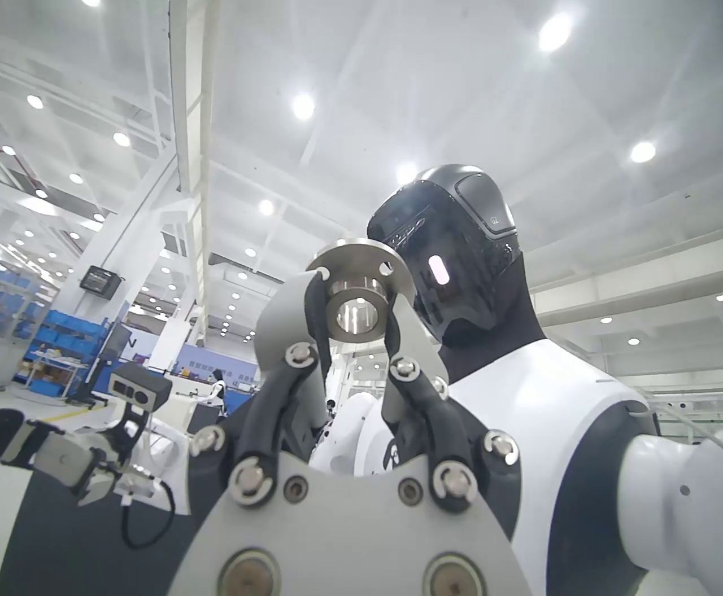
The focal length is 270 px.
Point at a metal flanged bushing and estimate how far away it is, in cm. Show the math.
Location: (365, 270)
Opposite edges: (328, 300), (409, 271)
Span in pixels = √((409 - 328)² + (300 - 271)²) = 86 px
Physical span ≈ 4.4 cm
Distance = focal length × physical span / span in pixels = 270 × 4.4 / 86 = 13.8 cm
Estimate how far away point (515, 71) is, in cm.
345.8
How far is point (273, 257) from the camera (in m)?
7.57
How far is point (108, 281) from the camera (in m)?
4.78
